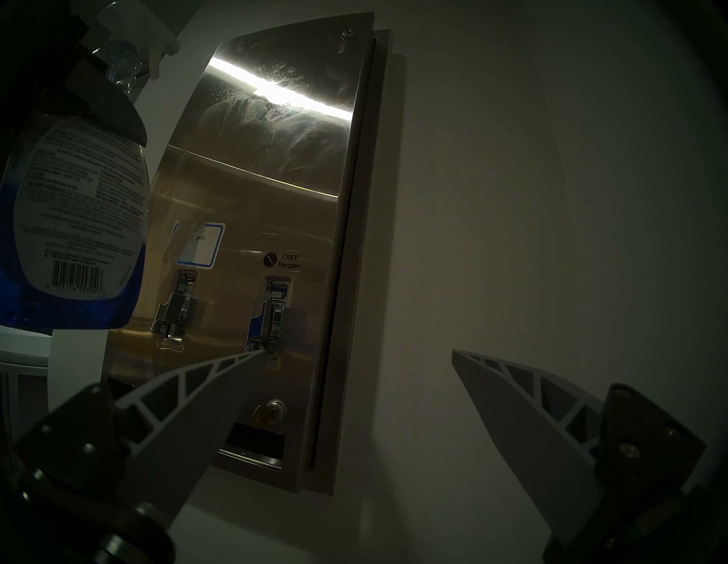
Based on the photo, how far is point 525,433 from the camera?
6.5cm

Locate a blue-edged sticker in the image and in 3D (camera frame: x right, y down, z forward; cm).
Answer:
[200,244], at (-19.3, -4.4, 32.3)

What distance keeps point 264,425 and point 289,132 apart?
0.343m

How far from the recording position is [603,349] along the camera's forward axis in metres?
0.267

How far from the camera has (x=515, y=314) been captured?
0.296m

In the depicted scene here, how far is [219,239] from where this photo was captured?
12.57 inches

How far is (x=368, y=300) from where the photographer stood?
1.075 feet

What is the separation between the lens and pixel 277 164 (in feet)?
1.088

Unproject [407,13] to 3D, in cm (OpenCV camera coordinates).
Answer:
(9.5, -52.4, 45.6)

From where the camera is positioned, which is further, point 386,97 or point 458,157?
point 386,97

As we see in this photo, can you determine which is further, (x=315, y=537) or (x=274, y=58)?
(x=274, y=58)

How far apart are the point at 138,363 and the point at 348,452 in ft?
0.893

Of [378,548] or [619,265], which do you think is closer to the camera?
[378,548]

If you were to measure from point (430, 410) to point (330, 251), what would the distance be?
20.0 cm

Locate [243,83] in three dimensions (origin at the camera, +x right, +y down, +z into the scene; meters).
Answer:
(-0.181, -0.308, 0.390)

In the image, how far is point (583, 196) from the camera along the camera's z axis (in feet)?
1.030

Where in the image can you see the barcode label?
(78,212)

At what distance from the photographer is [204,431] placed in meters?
0.074

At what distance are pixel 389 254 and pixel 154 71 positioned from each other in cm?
30.7
